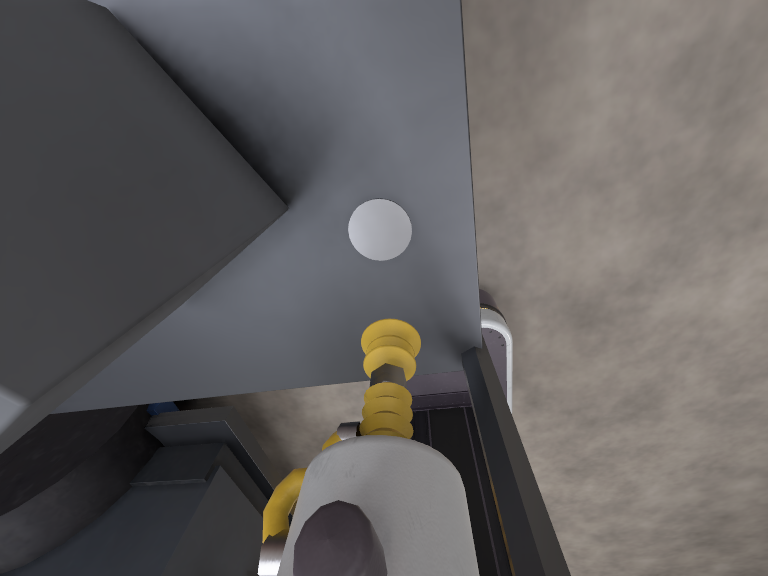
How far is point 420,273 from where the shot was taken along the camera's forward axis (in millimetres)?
299

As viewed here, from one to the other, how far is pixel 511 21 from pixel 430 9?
0.808 m

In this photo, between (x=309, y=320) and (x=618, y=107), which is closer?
(x=309, y=320)

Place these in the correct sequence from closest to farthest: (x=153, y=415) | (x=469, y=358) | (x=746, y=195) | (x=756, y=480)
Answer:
(x=469, y=358) < (x=746, y=195) < (x=153, y=415) < (x=756, y=480)

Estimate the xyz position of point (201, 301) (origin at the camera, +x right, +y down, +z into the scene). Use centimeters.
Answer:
(-20.6, 1.5, 33.3)

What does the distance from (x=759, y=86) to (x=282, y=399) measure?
2.052m

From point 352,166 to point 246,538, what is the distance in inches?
60.64

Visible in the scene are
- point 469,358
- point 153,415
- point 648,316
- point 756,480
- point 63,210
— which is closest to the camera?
point 63,210

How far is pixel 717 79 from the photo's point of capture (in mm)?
793

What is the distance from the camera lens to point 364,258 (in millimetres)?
295

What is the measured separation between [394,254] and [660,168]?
1097 millimetres

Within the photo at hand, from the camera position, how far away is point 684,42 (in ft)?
2.496

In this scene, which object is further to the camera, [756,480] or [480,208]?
[756,480]

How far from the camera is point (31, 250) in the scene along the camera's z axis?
102 millimetres

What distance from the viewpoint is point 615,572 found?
7.560ft

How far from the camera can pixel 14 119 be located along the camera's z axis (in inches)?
4.74

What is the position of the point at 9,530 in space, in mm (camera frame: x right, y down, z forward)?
(-1153, 747, 906)

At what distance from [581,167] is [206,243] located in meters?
1.095

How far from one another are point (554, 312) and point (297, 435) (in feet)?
4.863

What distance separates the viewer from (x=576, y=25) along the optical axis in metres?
0.757

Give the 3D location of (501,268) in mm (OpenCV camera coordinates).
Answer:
(440, -73, 1101)

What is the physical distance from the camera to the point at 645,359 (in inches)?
49.95

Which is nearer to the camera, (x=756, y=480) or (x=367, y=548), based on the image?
(x=367, y=548)
